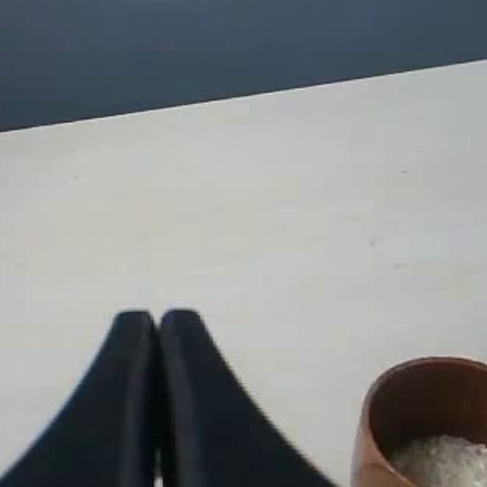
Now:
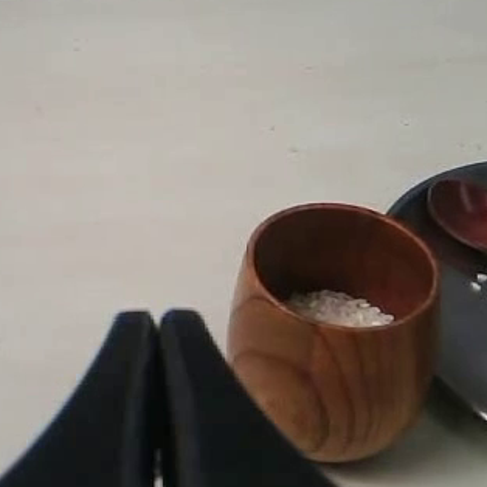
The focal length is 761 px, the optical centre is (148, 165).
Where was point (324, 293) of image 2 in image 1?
[443, 439]
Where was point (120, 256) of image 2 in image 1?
hidden
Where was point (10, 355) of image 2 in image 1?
out of view
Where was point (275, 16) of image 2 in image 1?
[364, 116]
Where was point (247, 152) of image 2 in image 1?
[350, 271]
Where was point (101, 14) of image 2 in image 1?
[194, 129]
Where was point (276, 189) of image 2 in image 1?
[383, 311]
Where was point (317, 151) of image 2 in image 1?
[420, 265]
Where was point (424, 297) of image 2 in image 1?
out of view
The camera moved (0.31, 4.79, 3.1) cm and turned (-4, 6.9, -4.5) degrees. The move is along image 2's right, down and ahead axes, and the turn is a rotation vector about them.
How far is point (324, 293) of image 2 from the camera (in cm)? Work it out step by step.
Match in image 1: (443, 439)
Lens distortion: small
With the camera's turn undone = (443, 439) rotated by (4, -6.9, 4.5) degrees = (318, 389)
Parallax in y = 389 − 293 = 96 px
Pixels from centre = 389 − 165 = 224 px
Depth = (focal length × move down − pixels from centre × move ahead) ÷ parallax = (761 × 4.79 − 224 × 3.1) ÷ 96 = (3645.19 − 694.4) ÷ 96 = 2950.79 ÷ 96 = 30.7 cm
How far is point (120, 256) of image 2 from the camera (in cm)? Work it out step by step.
Match in image 1: hidden, so can't triangulate
Depth by eye ≈ 38.9 cm
